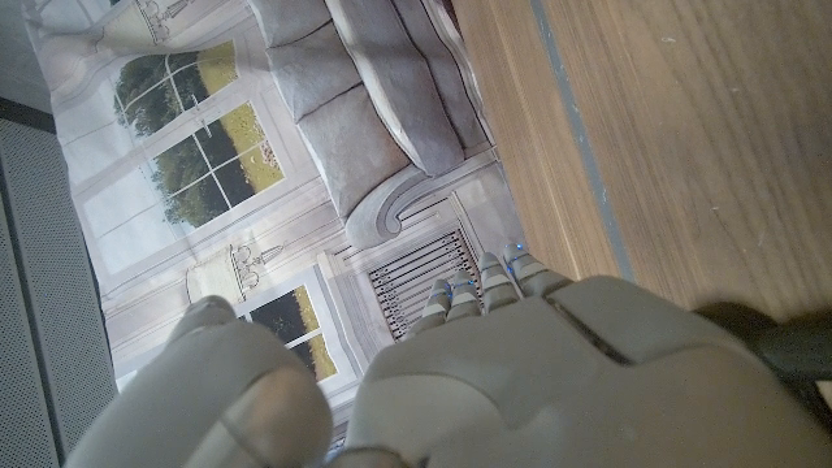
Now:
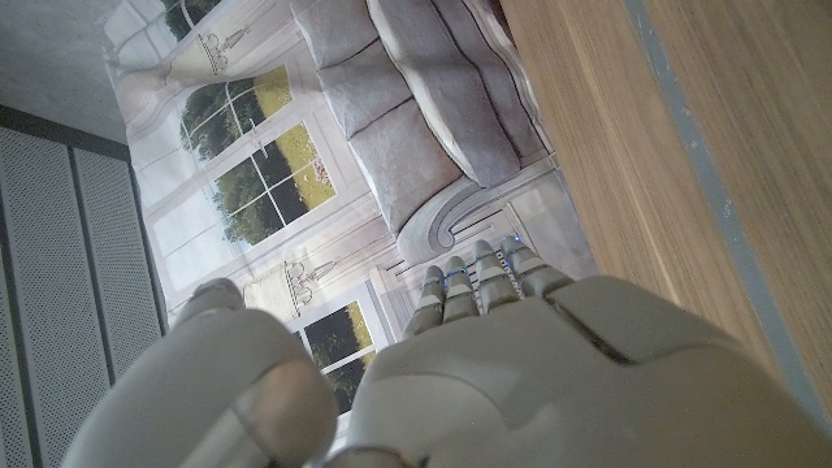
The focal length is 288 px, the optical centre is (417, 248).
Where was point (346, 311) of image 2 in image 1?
[293, 295]
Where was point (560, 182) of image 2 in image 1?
[501, 174]
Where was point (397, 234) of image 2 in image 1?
[345, 219]
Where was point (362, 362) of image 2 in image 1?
[308, 345]
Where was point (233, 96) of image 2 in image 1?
[173, 70]
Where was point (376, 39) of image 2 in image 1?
[328, 22]
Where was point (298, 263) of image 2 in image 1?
[244, 246]
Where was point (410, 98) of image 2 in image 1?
[359, 83]
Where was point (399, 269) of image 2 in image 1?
[347, 254]
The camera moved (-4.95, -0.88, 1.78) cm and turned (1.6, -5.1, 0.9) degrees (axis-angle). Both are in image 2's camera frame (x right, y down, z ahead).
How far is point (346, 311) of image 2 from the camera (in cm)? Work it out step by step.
Same point in image 1: (293, 295)
Lens distortion: small
With the camera's turn undone = (293, 295) rotated by (-1.6, 5.1, -0.9) degrees = (323, 303)
Shift in x = 323 − 346 = -23 px
Pixels from centre = 323 − 417 = -94 px
Depth = (focal length × move right − pixels from centre × move ahead) / shift = (288 × (-4.95) − (-94) × 1.78) / (-23) = (-1425.6 − (-167.32)) / (-23) = -1258.28 / (-23) = 54.7 cm
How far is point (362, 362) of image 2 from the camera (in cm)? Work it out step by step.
Same point in image 1: (308, 345)
Lens distortion: small, but non-square pixels can throw off triangulation
Estimated depth ≈ 52.9 cm
